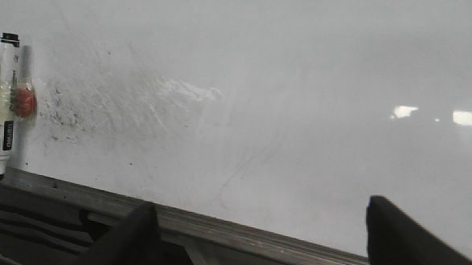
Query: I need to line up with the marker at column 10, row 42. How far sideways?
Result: 22.8 cm to the left
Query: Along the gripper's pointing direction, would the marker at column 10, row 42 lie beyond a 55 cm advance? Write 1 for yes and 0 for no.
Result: 0
